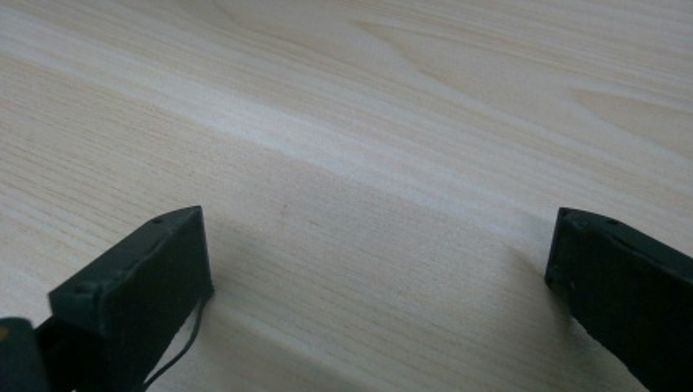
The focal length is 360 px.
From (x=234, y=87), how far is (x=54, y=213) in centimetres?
7.0

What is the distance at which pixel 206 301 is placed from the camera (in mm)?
96

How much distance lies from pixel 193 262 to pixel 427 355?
61 millimetres

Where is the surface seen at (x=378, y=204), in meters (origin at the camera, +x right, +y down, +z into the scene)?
(0.010, 0.003, 0.109)

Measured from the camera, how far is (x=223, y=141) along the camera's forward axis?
120 millimetres

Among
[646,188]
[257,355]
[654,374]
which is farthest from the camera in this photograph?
[646,188]

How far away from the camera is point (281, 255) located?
102 millimetres

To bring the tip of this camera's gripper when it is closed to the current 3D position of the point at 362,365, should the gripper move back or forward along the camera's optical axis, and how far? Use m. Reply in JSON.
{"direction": "back", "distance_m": 0.023}

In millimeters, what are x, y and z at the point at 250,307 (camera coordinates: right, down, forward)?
(-26, 30, 95)

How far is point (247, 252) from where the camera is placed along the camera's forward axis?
4.04 inches

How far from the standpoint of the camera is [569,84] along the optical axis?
5.17 inches

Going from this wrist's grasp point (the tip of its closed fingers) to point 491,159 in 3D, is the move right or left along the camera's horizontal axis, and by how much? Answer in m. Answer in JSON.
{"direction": "right", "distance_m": 0.039}

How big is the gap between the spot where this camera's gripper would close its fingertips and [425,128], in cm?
3.7

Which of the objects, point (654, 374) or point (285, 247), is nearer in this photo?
point (654, 374)

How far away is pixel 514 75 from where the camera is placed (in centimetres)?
13.3

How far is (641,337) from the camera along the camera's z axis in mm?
63

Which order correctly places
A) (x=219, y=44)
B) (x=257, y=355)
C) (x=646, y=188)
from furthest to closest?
(x=219, y=44) → (x=646, y=188) → (x=257, y=355)

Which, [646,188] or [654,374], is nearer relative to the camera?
[654,374]

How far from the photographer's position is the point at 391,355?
90 millimetres

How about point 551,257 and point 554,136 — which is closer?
point 551,257

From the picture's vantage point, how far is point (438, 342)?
91 millimetres

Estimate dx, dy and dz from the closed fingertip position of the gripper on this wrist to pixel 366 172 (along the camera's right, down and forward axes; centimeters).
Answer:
(-0.2, -1.4, 0.2)

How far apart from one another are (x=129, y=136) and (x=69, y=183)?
23 mm

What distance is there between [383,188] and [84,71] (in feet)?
0.406

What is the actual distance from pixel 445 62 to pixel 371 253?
0.269ft

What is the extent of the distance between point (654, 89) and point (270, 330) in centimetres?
15.8

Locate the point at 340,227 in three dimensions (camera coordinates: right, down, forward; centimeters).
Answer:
(-0.1, 1.0, 10.6)
